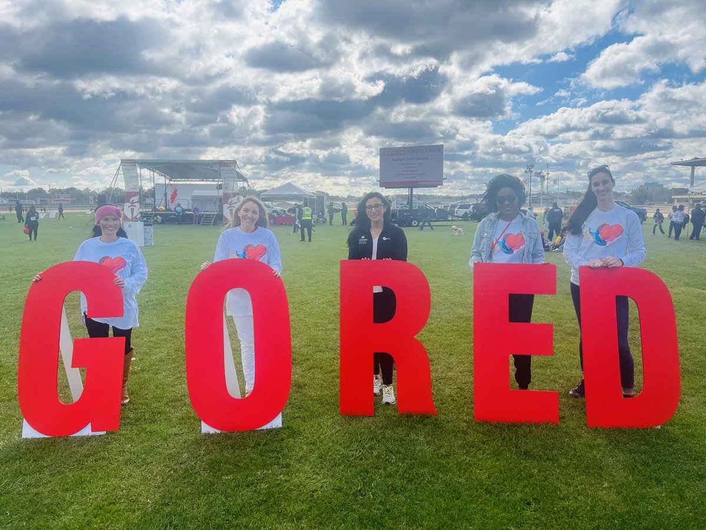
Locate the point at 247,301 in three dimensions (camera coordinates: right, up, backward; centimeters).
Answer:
(-94, -33, -373)

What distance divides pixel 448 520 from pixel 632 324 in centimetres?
565

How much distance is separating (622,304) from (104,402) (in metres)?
4.31

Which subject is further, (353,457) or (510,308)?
(510,308)

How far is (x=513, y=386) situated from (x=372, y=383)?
185 cm

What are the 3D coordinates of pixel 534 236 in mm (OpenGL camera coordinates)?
(1657, 261, -3816)

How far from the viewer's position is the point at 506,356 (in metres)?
3.37

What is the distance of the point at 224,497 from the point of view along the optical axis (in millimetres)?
2715

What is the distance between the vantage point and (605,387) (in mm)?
3305

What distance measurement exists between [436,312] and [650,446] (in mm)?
4232

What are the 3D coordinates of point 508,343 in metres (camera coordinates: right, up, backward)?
(1.24, -0.63, -3.34)

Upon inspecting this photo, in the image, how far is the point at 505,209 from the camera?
3.81 meters

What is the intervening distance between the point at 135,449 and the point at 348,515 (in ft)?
5.90

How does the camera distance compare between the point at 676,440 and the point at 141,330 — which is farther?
the point at 141,330

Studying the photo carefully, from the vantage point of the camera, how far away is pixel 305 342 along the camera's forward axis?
5.89 m

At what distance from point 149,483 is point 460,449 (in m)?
2.26

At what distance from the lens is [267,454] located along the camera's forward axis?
319 centimetres

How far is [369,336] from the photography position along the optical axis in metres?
3.38

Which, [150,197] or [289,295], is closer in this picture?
[289,295]

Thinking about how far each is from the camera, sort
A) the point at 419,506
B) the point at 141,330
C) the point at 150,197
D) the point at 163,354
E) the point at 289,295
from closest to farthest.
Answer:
the point at 419,506 → the point at 163,354 → the point at 141,330 → the point at 289,295 → the point at 150,197

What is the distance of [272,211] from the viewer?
37.5 m

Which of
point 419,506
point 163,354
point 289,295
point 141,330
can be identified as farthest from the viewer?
point 289,295

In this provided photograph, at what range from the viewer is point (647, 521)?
2498 mm
